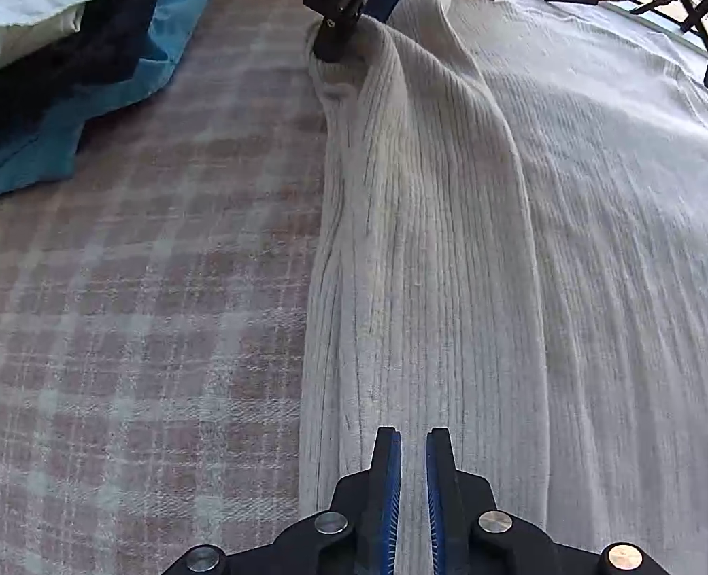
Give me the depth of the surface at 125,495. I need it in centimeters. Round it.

Measured from the camera, the surface at 125,495 is 13 cm away.

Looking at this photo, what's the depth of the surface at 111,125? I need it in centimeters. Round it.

The z-distance from the camera to the surface at 111,125 is 23 cm.

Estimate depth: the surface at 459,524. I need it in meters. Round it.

From the viewpoint of this photo, the surface at 459,524 is 0.08 m away.

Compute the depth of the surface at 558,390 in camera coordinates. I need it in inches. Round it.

The surface at 558,390 sits 6 in from the camera.

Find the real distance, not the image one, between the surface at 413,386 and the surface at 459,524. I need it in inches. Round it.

A straight line from the surface at 413,386 to the surface at 459,524 would be 3 in long.

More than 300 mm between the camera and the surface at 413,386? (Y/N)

N

